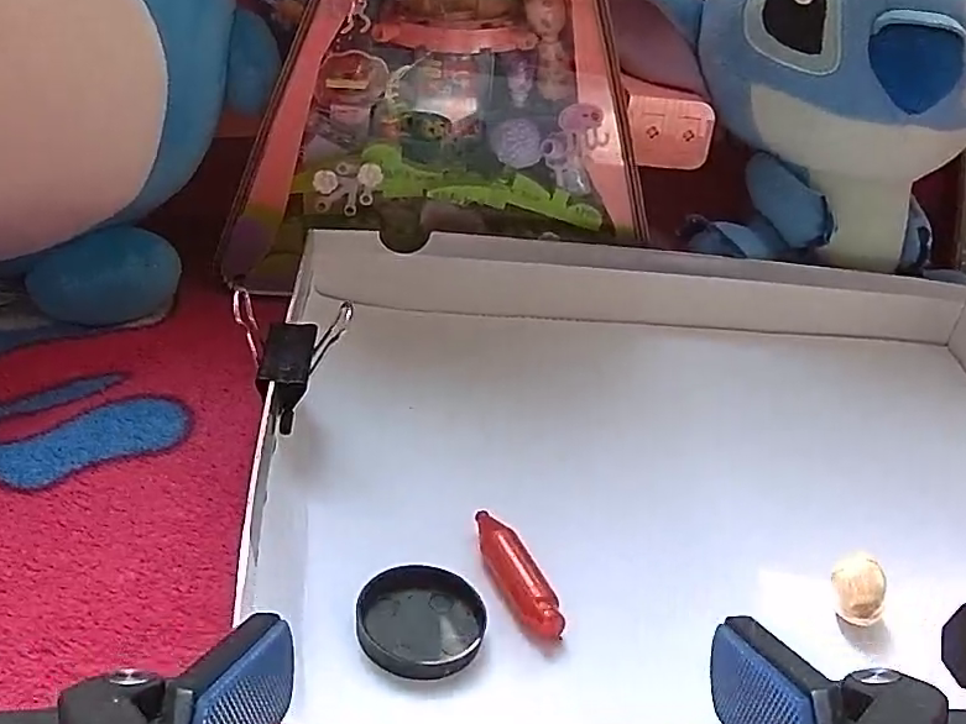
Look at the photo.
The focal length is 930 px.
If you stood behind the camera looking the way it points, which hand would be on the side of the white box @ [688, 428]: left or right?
right
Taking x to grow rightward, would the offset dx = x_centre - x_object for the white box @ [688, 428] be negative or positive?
negative
